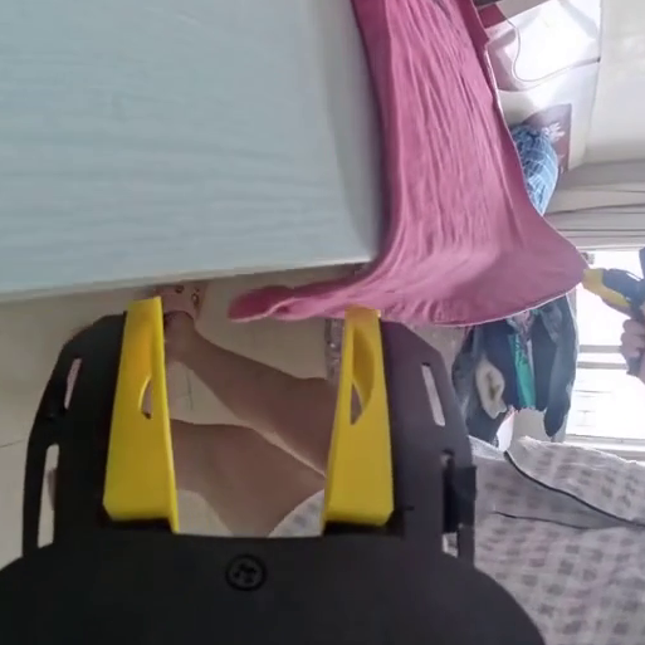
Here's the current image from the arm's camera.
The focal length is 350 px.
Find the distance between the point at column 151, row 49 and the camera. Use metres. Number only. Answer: 0.075
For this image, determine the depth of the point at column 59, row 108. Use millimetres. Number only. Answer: 58
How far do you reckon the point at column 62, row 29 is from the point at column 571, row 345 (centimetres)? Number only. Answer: 119.9
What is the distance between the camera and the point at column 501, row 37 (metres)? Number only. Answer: 0.644
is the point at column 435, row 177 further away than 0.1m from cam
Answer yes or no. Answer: Yes.
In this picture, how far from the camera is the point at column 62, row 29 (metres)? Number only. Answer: 0.053
